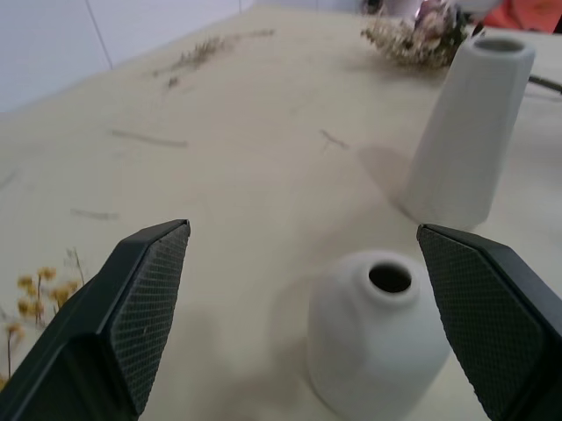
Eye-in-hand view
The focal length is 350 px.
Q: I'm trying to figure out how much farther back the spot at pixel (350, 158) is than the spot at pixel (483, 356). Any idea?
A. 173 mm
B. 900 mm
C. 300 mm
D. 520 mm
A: C
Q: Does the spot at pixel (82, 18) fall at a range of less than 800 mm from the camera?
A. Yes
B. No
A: A
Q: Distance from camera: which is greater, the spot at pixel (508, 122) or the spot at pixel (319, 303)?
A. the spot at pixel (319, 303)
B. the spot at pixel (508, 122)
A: B
